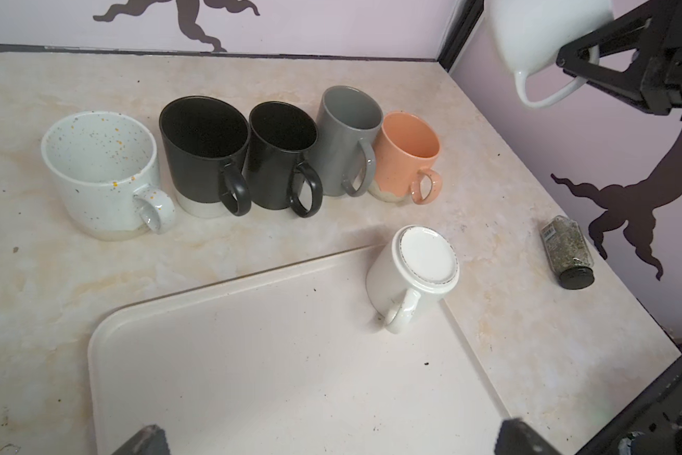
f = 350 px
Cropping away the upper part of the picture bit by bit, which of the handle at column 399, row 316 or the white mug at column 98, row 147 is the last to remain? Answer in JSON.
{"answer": "the handle"}
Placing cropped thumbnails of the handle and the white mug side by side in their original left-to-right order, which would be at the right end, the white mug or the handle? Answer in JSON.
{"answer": "the handle"}
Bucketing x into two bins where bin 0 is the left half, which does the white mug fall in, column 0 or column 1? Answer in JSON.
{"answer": "column 0"}
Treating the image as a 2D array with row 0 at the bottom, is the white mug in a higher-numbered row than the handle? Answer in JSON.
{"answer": "yes"}
